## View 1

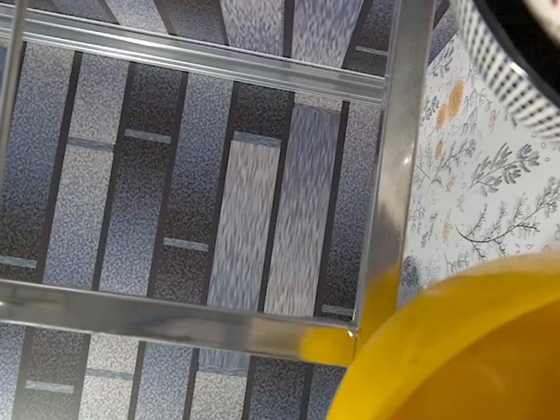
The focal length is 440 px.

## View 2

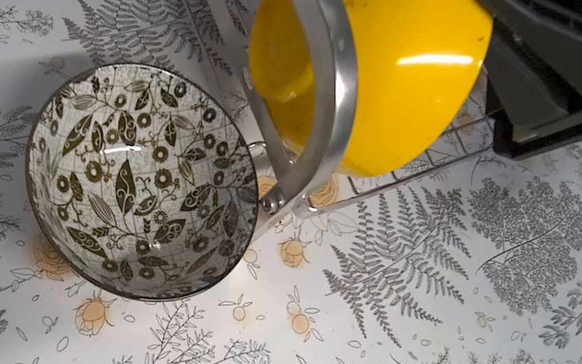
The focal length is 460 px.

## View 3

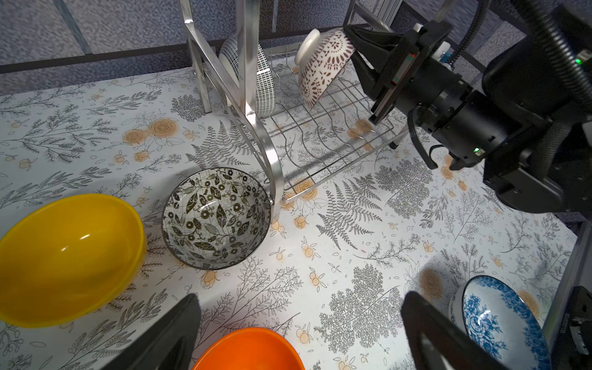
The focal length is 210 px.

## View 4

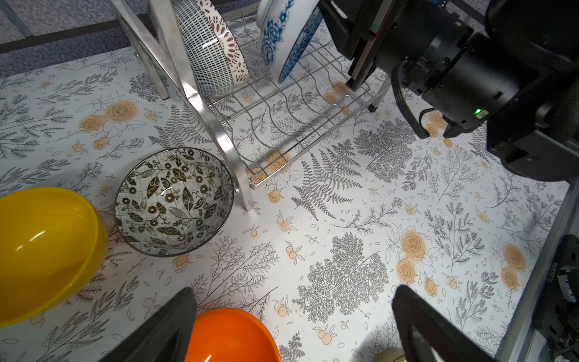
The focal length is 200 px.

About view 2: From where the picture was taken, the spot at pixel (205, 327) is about 0.267 metres away.
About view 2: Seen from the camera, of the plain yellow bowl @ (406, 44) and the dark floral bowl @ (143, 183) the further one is the dark floral bowl.
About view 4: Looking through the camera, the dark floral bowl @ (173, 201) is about 0.265 metres away.
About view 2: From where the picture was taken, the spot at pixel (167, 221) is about 0.267 metres away.
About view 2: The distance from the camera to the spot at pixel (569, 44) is 0.219 metres.
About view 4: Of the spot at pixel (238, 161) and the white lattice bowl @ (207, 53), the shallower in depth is the spot at pixel (238, 161).
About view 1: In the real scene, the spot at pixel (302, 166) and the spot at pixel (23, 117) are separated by 0.444 metres, point to point.
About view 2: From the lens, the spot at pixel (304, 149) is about 0.215 metres away.
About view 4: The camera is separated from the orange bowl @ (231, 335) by 0.213 metres.
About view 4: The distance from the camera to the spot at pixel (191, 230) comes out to 0.254 metres.
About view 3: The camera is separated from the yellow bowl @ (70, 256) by 0.221 metres.
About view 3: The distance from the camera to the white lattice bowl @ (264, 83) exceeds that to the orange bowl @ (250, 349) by 0.066 metres.
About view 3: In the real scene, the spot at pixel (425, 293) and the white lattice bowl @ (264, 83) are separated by 0.370 metres, point to point.
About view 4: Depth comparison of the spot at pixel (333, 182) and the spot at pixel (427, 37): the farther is the spot at pixel (333, 182).
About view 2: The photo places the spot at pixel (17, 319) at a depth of 0.209 metres.
